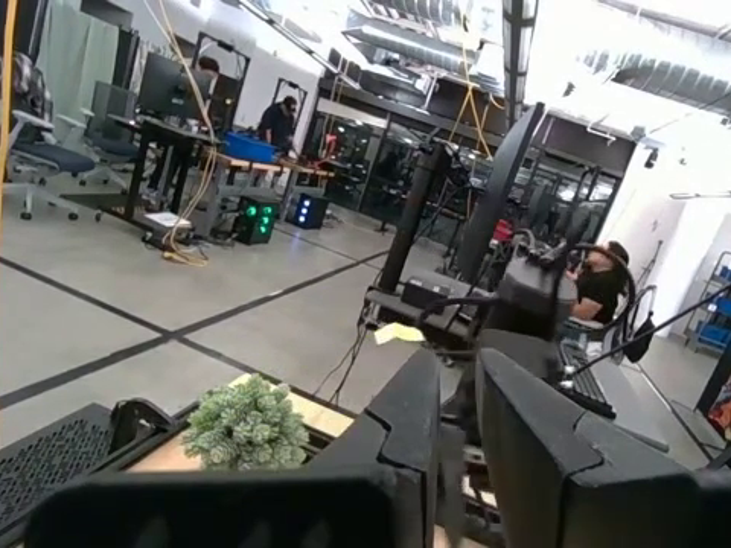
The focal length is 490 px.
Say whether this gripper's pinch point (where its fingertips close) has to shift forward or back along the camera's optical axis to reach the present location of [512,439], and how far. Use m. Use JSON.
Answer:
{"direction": "back", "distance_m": 0.030}

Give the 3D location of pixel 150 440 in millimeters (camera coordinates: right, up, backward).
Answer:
(-279, -218, -667)

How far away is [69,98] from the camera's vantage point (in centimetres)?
474.2

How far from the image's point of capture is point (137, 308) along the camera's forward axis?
9.842 ft

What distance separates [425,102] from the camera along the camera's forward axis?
17.231ft

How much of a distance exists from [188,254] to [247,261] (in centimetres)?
50.0

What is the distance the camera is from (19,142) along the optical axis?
3906mm

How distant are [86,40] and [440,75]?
3.371m

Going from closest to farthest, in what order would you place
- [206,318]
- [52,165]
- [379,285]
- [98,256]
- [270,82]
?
[379,285], [206,318], [98,256], [52,165], [270,82]

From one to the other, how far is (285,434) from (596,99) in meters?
5.120

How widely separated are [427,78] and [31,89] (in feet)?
11.407

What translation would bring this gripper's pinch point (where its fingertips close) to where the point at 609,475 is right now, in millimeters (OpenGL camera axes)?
(7, -3, 55)

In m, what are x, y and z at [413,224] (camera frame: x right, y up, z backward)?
(0.118, 0.119, -1.189)

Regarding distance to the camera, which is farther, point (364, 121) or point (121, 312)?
point (364, 121)

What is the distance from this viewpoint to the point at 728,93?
3424 millimetres

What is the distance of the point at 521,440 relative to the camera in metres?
0.072

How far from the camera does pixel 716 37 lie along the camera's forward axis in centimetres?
331.0

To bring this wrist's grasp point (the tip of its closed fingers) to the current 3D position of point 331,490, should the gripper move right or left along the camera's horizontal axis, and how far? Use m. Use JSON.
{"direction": "left", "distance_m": 0.023}

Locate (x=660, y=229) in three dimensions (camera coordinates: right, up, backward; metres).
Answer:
(2.953, 0.453, -4.673)

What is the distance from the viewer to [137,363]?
2.457m

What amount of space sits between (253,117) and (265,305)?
104.70 inches

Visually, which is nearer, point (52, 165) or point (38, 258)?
point (38, 258)

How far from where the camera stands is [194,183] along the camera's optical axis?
4.681 metres

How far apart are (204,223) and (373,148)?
1.987 meters

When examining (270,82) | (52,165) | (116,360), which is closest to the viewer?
(116,360)

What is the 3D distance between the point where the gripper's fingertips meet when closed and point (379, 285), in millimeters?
1145
